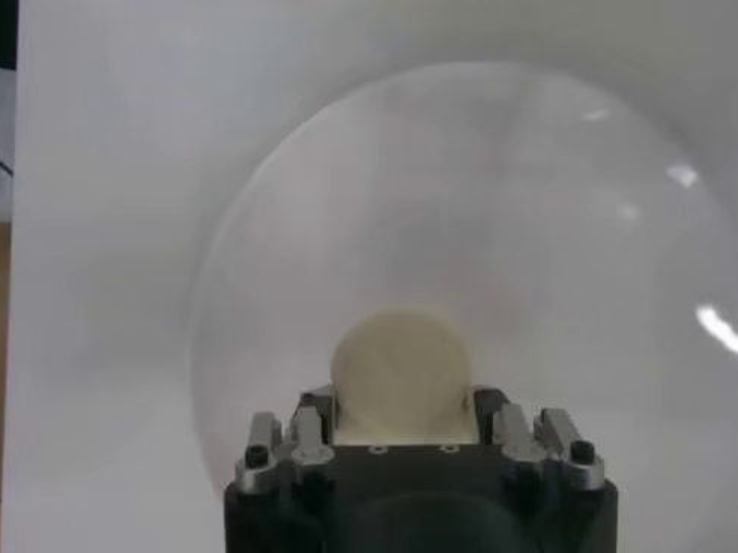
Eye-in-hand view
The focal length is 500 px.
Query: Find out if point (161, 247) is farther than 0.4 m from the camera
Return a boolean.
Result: False
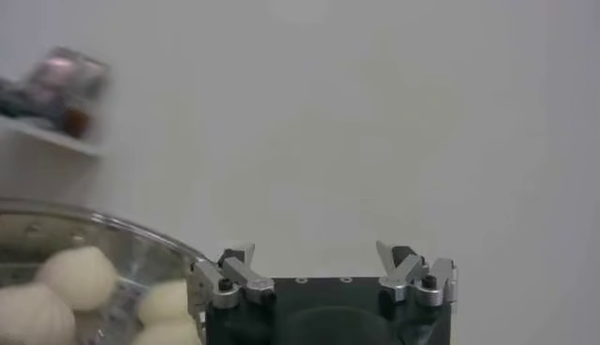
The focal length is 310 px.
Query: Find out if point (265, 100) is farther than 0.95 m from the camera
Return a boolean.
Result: False
